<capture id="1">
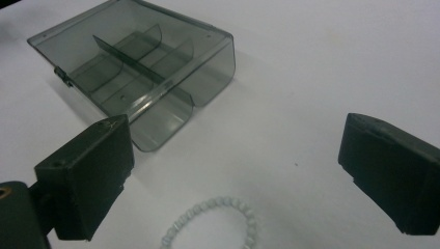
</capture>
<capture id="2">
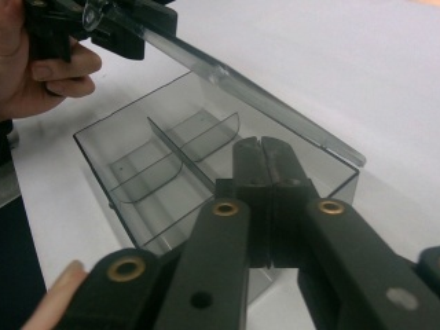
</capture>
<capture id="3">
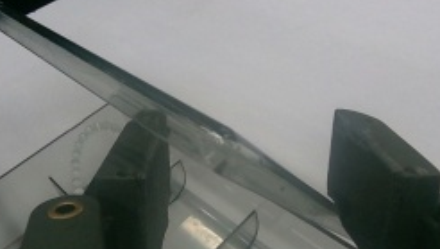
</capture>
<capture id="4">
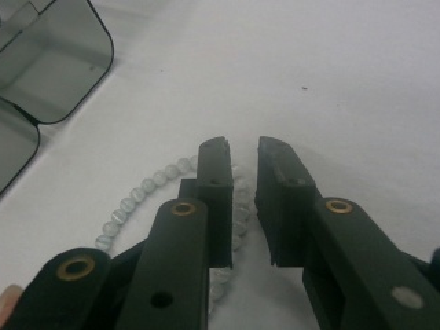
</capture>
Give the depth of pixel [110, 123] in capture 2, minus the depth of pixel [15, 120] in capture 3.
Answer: -7.7 cm
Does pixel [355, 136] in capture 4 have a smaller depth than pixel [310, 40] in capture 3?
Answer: yes
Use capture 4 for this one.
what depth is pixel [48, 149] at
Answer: 15.0 cm
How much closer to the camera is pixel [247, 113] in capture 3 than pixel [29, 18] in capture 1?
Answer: 11.2 cm
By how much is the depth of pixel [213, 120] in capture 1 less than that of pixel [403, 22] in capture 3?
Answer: 12.2 cm
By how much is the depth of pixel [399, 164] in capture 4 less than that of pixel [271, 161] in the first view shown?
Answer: 6.8 cm
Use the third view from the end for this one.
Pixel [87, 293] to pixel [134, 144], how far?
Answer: 23.6 cm
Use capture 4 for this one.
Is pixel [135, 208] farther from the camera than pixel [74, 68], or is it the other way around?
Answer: pixel [74, 68]
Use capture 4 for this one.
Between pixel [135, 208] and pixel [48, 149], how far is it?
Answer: 6.3 cm
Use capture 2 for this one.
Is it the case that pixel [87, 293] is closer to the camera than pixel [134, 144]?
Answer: yes
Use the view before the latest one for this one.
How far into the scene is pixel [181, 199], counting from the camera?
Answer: 23.3 cm
